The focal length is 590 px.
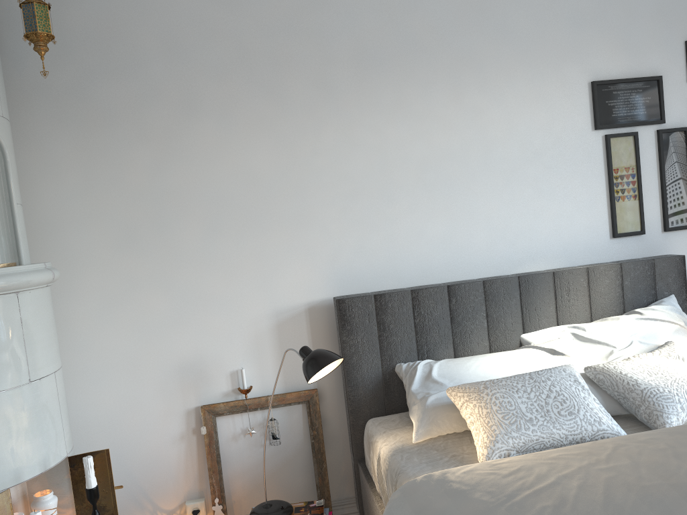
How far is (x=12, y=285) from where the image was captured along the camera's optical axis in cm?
195

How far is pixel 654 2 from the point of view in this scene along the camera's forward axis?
2.89m

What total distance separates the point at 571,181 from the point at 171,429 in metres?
2.21

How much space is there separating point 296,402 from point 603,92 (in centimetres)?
208

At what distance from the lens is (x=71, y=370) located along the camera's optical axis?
8.50 feet

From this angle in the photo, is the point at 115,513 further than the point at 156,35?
No

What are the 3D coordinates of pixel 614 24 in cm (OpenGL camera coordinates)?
(130, 118, -287)

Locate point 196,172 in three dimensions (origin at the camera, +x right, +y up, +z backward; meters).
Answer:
(-0.65, 0.42, -2.62)

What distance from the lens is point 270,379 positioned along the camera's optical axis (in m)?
2.72

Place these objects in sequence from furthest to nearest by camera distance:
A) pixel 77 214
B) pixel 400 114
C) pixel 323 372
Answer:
pixel 400 114, pixel 77 214, pixel 323 372

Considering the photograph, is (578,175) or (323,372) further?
(578,175)

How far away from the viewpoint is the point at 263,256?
268cm

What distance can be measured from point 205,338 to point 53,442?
76 centimetres

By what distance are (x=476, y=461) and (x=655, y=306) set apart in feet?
4.23

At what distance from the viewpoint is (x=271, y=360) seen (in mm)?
2716

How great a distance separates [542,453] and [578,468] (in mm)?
182

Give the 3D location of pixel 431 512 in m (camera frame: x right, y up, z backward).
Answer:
(0.24, -0.68, -1.66)

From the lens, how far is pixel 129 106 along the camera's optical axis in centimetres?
257

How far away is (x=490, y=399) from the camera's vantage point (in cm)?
207

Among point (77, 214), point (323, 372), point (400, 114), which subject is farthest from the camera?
point (400, 114)

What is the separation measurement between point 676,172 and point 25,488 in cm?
322

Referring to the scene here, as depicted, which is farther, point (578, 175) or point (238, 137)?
point (578, 175)

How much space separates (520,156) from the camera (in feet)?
9.31
